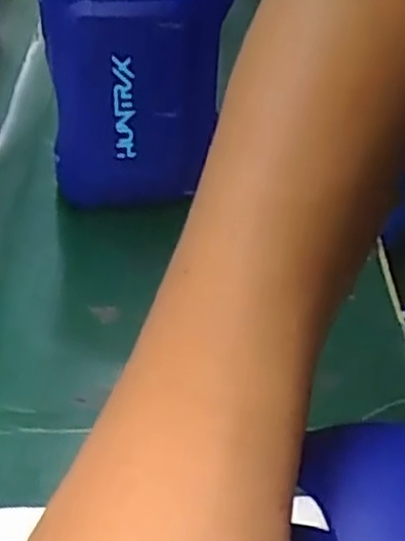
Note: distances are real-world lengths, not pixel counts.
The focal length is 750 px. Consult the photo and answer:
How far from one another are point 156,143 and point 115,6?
5.25 inches

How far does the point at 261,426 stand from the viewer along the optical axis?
161mm

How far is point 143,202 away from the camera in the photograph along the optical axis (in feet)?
2.488

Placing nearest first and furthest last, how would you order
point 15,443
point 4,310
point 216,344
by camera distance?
point 216,344 → point 15,443 → point 4,310

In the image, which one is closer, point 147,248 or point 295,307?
point 295,307

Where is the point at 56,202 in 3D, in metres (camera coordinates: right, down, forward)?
(-0.150, -0.070, 0.773)

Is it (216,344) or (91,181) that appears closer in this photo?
(216,344)

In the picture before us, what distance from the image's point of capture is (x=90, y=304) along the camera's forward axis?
66.4cm

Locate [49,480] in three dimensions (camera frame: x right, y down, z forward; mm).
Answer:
(-105, 145, 505)

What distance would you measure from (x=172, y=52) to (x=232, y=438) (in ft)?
1.859

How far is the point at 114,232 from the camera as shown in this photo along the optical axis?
75.9 cm

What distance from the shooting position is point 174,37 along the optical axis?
664 mm

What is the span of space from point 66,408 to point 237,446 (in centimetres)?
44.1

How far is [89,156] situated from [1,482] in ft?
1.128

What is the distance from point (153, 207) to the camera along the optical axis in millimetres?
763

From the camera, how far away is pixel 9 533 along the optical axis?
46.0 centimetres

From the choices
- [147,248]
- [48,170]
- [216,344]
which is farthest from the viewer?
[48,170]

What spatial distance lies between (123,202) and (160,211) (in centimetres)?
3.8

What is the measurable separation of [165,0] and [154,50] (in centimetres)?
4.3

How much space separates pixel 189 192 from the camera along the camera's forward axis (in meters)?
0.762

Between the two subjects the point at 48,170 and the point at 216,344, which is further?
the point at 48,170

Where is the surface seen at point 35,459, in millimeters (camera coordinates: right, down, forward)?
(-119, 135, 524)

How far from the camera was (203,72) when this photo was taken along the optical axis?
69.8cm
